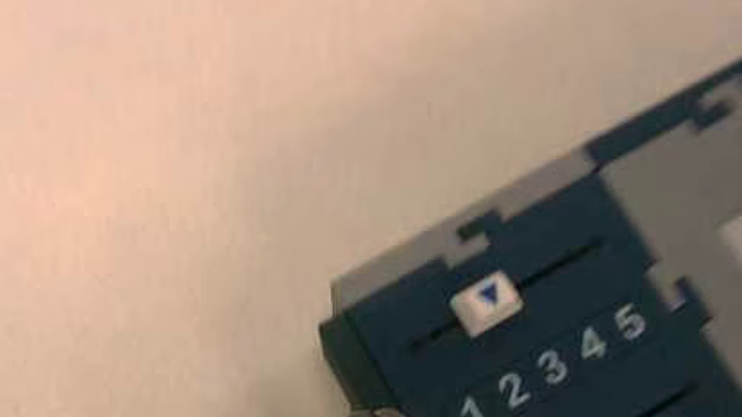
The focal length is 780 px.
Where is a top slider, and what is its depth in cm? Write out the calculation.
Position in the image: (487, 303)
Opposite edges: (459, 319), (515, 286)
Apparent size = sqrt((515 - 459)^2 + (319 - 286)^2) = 65 px
True size: about 2.0 cm
Depth = focal length * true size / apparent size = 780 * 2.0 / 65 = 24.0 cm
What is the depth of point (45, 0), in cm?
37.7
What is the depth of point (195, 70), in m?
0.367
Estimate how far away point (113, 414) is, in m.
0.335
